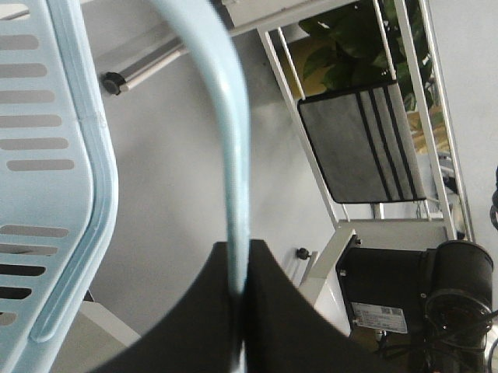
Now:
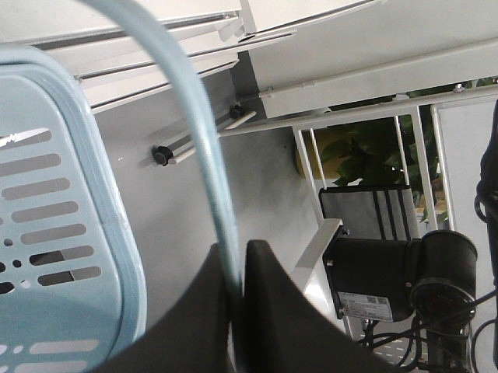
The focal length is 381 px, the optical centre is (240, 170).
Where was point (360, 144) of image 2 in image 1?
[345, 48]
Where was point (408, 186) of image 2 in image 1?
[394, 81]
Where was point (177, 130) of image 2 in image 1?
[127, 53]
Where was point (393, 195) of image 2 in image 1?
[379, 95]
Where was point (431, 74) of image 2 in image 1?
out of view
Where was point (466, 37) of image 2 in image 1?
out of view
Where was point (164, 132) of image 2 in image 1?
[111, 56]
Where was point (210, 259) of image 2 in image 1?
on the gripper
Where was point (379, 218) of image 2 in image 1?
[365, 123]
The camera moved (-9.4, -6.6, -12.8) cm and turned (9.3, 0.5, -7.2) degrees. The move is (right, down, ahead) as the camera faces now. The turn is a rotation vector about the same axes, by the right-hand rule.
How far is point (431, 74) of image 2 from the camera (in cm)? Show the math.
In image 1: out of view, so can't triangulate
Depth by eye ≈ 126.7 cm
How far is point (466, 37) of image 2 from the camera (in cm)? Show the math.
In image 1: out of view, so can't triangulate
Depth by eye ≈ 118.1 cm
